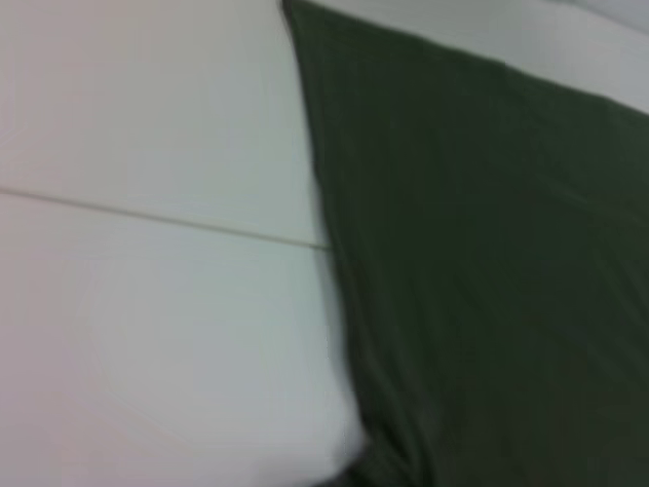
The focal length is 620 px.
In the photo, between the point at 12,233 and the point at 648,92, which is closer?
the point at 12,233

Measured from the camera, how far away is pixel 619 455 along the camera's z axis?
339mm

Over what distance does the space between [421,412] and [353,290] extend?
7.5 cm

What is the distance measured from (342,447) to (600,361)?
193mm

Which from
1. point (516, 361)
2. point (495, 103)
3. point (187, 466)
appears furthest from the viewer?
point (495, 103)

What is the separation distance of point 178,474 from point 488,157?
1.152 ft

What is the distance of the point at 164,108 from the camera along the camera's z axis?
382mm

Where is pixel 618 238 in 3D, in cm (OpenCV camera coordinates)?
(22.9, -0.4, 49.5)

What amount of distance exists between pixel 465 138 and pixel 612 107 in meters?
0.272

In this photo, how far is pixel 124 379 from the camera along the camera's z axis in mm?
257

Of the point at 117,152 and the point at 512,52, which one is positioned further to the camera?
the point at 512,52

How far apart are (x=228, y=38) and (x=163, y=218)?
0.648 ft

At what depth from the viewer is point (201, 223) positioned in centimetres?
33.1

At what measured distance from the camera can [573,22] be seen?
84.8cm

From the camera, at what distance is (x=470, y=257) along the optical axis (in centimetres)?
40.1

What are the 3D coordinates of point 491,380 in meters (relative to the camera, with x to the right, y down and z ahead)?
(0.089, 0.073, 0.337)

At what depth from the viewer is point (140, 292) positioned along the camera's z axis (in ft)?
0.947

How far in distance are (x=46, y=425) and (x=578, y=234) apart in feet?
1.270

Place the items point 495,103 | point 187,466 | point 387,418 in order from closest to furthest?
point 187,466 → point 387,418 → point 495,103

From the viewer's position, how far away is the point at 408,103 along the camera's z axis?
1.643 ft

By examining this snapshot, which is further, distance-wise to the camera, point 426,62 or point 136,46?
point 426,62

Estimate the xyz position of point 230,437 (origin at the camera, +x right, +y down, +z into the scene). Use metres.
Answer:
(-0.039, 0.080, 0.259)

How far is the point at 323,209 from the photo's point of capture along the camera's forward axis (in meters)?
0.378
